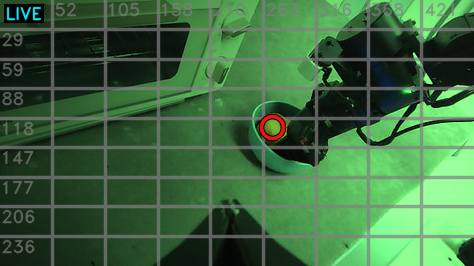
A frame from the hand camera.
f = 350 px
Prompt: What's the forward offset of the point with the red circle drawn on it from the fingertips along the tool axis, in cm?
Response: 37.8 cm

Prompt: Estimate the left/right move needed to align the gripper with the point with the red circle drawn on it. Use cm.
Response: 6.1 cm right

